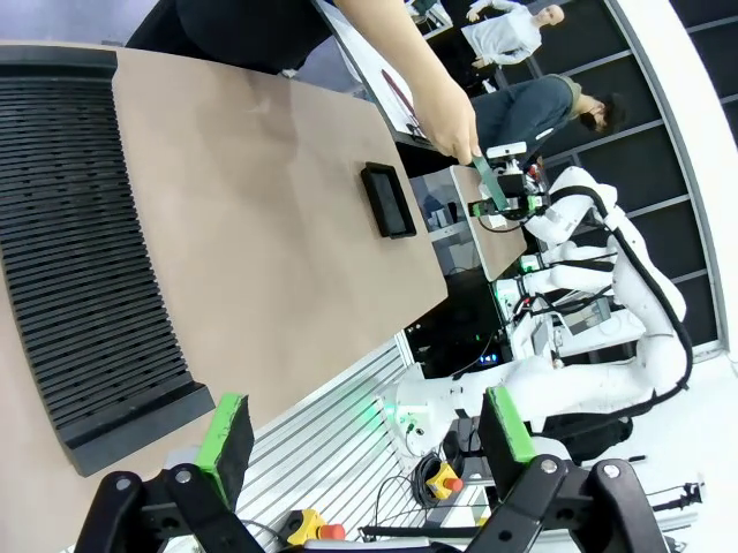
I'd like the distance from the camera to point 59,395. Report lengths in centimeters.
31.3

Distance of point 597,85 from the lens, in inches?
145.1

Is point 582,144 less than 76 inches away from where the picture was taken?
No.

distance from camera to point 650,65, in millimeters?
3144

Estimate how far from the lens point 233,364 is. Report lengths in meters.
0.531

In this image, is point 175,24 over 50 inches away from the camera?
No.

